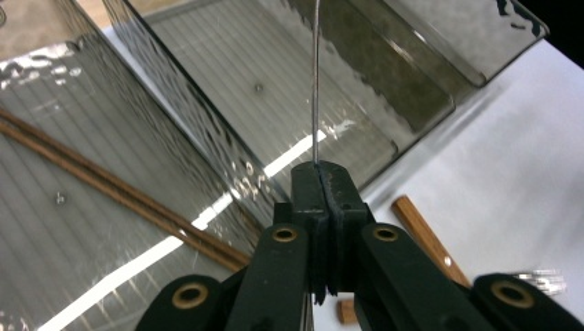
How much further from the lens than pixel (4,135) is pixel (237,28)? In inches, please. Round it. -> Approximately 4 inches
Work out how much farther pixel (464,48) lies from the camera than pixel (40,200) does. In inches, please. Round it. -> Approximately 6 inches
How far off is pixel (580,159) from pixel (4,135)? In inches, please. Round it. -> Approximately 22 inches
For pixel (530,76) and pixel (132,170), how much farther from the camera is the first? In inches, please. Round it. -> Approximately 6 inches
